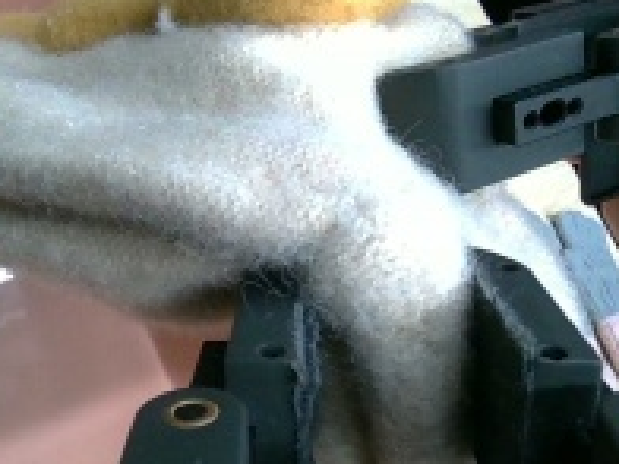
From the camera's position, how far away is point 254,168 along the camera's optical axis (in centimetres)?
8.5

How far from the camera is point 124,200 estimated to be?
0.279 ft

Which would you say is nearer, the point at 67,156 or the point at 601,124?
the point at 67,156

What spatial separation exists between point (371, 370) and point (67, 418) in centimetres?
18.1

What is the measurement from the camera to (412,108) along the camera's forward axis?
12.6 cm

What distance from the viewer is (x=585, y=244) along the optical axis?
0.590m

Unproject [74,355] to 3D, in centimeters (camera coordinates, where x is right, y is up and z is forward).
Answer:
(-8.5, -4.4, 24.6)

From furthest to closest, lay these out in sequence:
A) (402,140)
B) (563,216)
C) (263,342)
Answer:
(563,216) > (402,140) > (263,342)

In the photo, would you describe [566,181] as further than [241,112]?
Yes

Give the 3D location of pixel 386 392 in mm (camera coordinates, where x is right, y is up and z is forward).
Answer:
(10, -20, 85)

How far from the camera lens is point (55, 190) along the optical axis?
0.283ft

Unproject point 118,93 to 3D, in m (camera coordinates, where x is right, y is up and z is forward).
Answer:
(-0.026, 0.019, 0.095)

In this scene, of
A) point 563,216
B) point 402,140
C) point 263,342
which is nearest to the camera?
point 263,342

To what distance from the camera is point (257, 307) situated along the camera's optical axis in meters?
0.083

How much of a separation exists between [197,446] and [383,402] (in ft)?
0.099

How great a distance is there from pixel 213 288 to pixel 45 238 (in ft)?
0.074

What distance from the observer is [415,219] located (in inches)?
3.35

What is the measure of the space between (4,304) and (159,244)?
17.3cm

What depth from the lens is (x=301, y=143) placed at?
0.087 m

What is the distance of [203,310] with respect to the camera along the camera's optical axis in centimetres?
9.4

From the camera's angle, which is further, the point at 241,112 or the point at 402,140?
the point at 402,140

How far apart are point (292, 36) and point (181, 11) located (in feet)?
0.055
